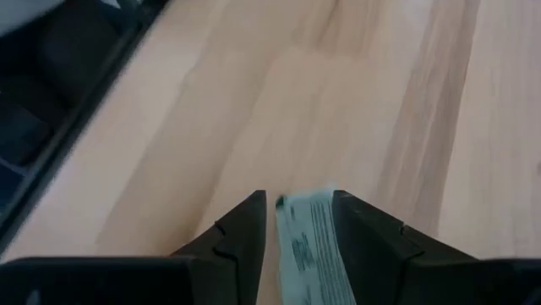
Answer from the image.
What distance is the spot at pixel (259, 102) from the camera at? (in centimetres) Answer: 14.1 centimetres
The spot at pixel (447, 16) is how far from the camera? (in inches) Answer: 5.5 inches
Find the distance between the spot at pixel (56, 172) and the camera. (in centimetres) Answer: 14.8 centimetres
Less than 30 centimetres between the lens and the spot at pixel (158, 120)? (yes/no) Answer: Yes
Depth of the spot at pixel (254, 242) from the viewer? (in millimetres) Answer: 79 millimetres
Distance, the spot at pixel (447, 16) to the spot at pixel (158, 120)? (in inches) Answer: 6.4 inches
